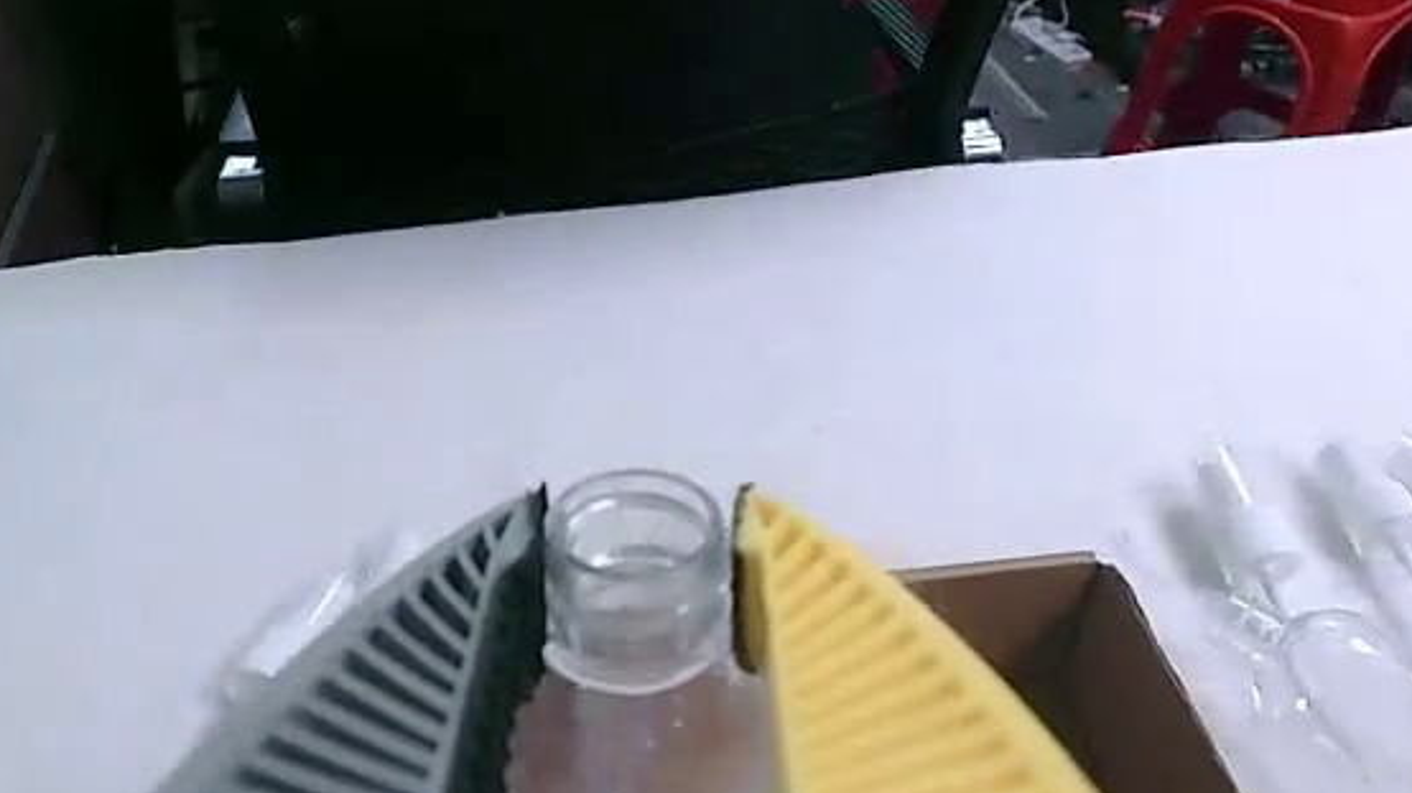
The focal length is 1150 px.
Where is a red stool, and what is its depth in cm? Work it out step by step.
Pixel: (1280, 24)
Endpoints: (1166, 8), (1387, 100)
Apparent size = √((1387 − 1166)² + (100 − 8)²) = 239 px
Actual size ≈ 33.1 cm
Depth = focal length × actual size / apparent size = 1150 × 33.1 / 239 = 159.3 cm
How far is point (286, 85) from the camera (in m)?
0.622
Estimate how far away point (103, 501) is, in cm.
38.2
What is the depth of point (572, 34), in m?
0.605
